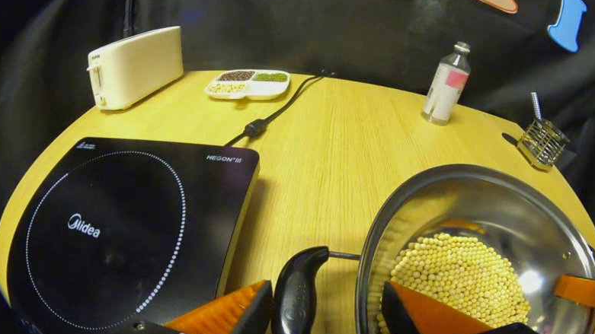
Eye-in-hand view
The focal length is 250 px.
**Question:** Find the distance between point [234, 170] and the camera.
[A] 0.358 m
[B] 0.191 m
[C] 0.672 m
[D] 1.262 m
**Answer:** [B]

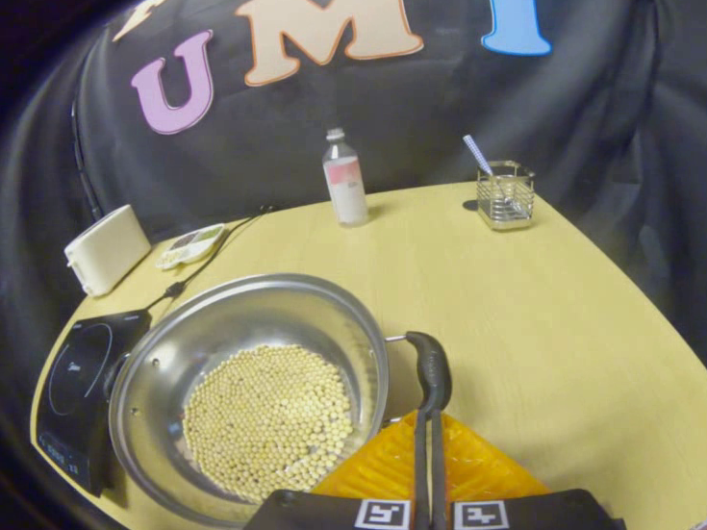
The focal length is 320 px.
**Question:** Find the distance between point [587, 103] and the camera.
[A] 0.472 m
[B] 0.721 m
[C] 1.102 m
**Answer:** [A]

